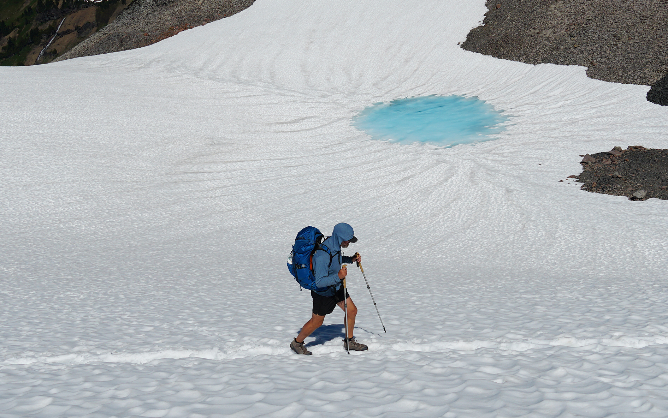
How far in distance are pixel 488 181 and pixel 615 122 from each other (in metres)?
7.76

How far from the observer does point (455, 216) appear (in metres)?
16.4

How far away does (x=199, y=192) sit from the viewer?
18.8 meters

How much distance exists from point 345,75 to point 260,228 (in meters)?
17.8

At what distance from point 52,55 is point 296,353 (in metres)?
65.5

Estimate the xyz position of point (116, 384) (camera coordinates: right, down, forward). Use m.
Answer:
(-2.58, 2.09, 5.80)

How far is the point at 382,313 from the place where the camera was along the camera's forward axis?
359 inches

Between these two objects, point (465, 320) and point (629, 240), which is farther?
point (629, 240)

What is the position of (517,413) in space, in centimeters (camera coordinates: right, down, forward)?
(185, 206, 498)

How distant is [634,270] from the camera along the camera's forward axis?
11770mm

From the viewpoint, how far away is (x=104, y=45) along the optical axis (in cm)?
3682

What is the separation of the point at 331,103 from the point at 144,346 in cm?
2179

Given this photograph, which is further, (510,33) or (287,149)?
(510,33)

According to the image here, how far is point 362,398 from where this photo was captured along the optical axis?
5.36m

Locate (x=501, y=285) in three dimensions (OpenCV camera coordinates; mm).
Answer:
(3709, 1697, 10933)

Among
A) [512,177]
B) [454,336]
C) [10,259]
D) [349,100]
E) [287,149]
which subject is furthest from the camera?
[349,100]

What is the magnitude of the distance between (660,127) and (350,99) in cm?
1496

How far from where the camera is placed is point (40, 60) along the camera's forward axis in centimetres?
5974

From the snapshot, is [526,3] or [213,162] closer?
[213,162]

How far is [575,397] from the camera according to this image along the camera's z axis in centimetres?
532

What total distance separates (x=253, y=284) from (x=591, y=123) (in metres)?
18.0

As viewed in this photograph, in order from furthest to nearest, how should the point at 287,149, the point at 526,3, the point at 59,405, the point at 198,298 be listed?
the point at 526,3, the point at 287,149, the point at 198,298, the point at 59,405

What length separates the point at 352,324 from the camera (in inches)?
278
